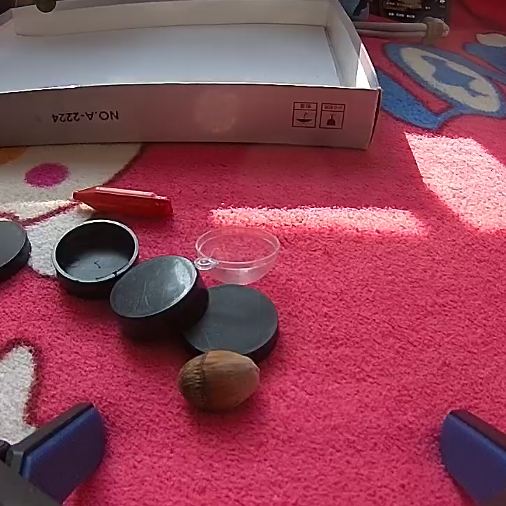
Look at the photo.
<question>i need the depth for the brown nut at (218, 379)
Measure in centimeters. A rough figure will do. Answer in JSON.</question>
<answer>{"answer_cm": 15}</answer>
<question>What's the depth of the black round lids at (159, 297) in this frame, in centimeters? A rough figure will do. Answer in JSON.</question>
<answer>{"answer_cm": 17}</answer>
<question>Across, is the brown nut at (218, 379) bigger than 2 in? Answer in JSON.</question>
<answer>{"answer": false}</answer>
